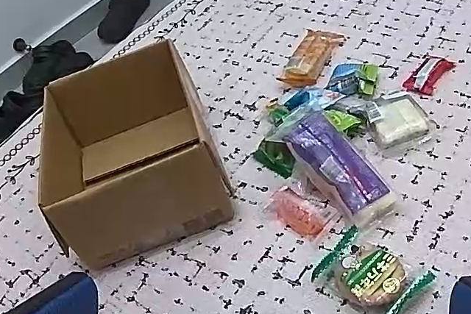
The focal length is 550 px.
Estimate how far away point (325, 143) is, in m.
0.492
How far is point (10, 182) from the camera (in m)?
0.622
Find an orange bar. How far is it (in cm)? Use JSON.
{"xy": [311, 54], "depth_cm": 65.5}
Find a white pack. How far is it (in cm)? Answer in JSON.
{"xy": [399, 118], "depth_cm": 53.8}
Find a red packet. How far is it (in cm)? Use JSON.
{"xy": [429, 71], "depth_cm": 59.5}
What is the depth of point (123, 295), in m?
0.482
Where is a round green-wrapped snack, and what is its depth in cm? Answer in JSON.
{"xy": [369, 279], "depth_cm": 41.4}
